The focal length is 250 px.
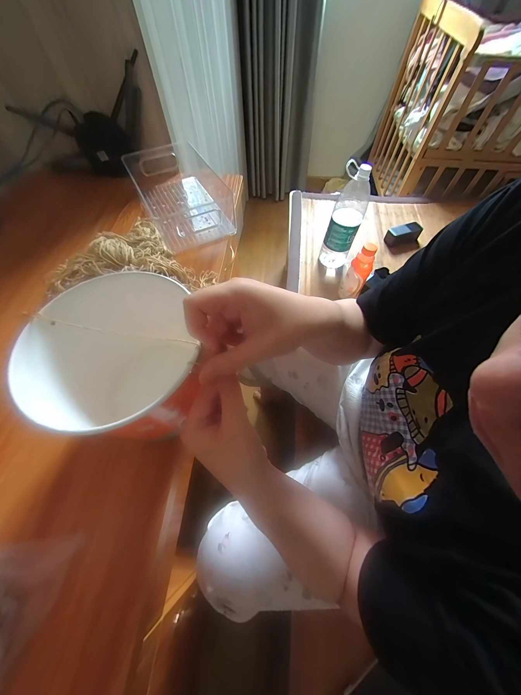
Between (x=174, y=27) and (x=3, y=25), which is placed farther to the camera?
(x=174, y=27)

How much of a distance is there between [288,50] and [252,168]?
53.9 cm

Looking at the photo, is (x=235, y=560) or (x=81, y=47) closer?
(x=235, y=560)

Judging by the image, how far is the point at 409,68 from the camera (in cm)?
108.8

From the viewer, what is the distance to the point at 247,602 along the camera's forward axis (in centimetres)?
36.2

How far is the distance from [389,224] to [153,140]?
91.0 cm

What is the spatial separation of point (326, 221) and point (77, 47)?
0.973 metres

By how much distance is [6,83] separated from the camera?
0.510 m

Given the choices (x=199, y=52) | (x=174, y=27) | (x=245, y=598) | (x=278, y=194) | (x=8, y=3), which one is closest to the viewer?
(x=245, y=598)

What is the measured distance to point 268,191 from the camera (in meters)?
1.835

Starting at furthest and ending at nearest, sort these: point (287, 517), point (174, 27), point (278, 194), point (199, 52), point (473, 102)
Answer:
point (278, 194)
point (473, 102)
point (199, 52)
point (174, 27)
point (287, 517)

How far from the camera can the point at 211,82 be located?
2.797ft

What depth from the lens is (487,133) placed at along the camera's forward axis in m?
0.942

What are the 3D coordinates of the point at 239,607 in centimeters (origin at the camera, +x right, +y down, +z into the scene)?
(-3.1, 38.4, 36.8)

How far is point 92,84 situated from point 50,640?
2.820ft

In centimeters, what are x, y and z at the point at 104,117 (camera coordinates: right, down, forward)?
(-33.9, -50.1, 54.2)

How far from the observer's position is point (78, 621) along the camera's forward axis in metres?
0.245

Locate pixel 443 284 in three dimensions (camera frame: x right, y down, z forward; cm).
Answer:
(18.2, -6.2, 24.8)

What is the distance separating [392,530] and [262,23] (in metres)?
2.054

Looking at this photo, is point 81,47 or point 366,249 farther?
point 366,249

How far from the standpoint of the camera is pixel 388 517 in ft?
0.883

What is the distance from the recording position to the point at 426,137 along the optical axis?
100.0 centimetres

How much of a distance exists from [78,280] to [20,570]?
33.9 centimetres
